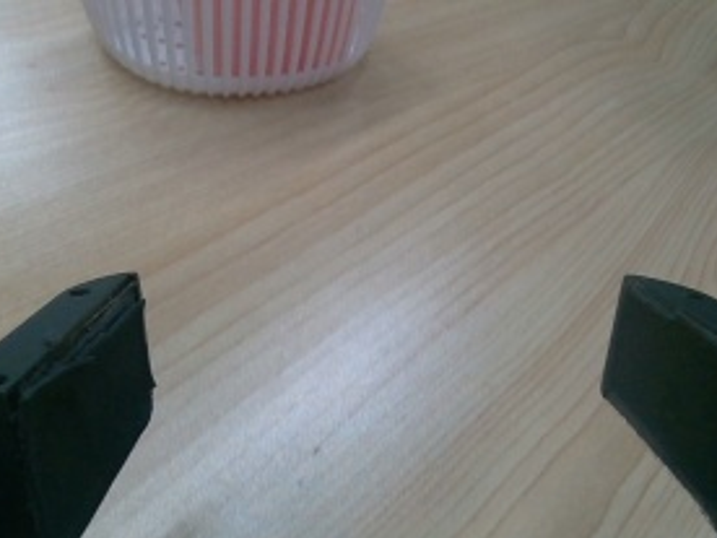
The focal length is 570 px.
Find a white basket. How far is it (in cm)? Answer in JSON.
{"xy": [203, 45], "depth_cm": 20.9}
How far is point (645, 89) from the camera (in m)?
0.294
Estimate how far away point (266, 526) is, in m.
0.137
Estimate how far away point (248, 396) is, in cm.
15.7
